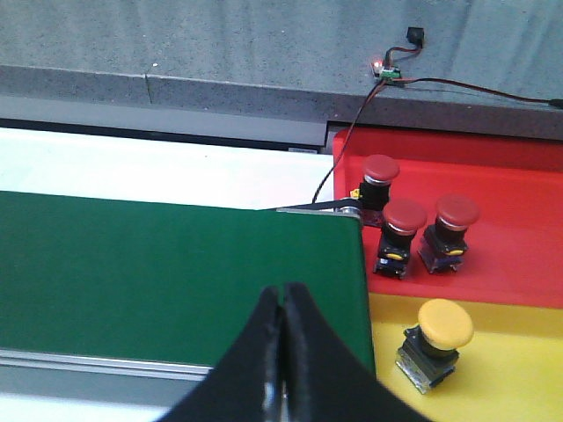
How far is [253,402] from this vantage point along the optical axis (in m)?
0.065

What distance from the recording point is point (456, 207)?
0.391m

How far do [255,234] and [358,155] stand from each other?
249mm

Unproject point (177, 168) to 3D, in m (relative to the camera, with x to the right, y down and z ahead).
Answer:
(-0.126, -0.041, 0.540)

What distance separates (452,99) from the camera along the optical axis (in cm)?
50.1

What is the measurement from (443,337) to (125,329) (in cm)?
21.9

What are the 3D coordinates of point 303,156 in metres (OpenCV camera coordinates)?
(0.033, -0.059, 0.568)

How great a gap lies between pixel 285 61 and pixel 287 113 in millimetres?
77

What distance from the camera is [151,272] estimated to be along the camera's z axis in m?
0.337

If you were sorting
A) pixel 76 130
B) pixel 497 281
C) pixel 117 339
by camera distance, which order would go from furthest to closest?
1. pixel 76 130
2. pixel 497 281
3. pixel 117 339

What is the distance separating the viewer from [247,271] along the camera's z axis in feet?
1.124

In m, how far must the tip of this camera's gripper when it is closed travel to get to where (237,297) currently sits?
0.214

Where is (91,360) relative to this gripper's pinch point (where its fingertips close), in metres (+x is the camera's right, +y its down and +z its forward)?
(-0.126, 0.074, 0.172)

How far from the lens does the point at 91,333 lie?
0.299m

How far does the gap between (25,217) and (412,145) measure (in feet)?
1.417

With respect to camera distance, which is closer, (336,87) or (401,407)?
(401,407)

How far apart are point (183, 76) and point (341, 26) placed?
0.883 ft

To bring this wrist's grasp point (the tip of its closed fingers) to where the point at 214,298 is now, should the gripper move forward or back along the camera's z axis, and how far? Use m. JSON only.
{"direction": "forward", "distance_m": 0.207}

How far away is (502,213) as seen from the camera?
1.633 feet

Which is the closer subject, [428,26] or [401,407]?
[401,407]

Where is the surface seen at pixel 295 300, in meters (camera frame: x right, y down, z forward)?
(0.004, 0.023, 0.101)

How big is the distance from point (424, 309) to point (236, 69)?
35.9cm

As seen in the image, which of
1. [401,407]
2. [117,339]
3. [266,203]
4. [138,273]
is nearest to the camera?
[401,407]

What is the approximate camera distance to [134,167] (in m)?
0.538

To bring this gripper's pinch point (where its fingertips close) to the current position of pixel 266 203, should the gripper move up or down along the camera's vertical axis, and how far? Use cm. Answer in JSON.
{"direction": "up", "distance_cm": 2.9}

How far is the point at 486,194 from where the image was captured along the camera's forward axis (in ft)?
1.711
